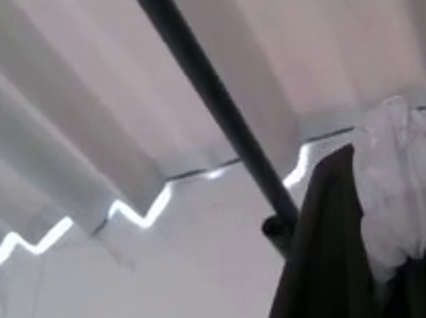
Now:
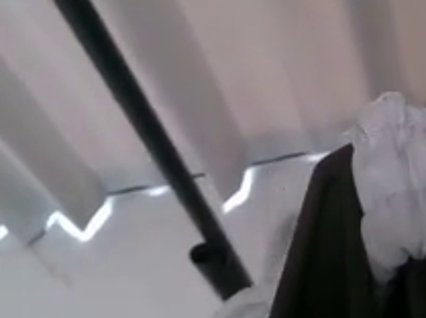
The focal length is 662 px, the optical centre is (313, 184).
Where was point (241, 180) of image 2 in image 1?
[297, 157]
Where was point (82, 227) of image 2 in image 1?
[143, 214]
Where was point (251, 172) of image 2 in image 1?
[306, 148]
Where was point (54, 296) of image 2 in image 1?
[121, 283]
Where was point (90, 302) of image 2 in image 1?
[157, 287]
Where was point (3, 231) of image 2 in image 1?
[68, 222]
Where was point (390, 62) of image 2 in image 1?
out of view
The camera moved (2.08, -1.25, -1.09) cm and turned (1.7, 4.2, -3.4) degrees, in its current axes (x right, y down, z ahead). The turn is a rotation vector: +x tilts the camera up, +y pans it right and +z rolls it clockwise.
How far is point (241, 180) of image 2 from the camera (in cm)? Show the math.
Same point in image 1: (297, 157)
Lens distortion: small
Without the rotation = (297, 157) rotated by (-1.7, -4.2, 3.4) degrees = (249, 174)
Parallax in x = 249 - 241 = 8 px, too small to triangulate
Depth ≈ 169.1 cm
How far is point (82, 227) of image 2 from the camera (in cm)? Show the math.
Same point in image 1: (143, 214)
Lens distortion: small
Without the rotation = (143, 214) rotated by (-1.7, -4.2, 3.4) degrees = (88, 223)
Parallax in x = 88 - 82 = 6 px, too small to triangulate
Depth ≈ 172.1 cm
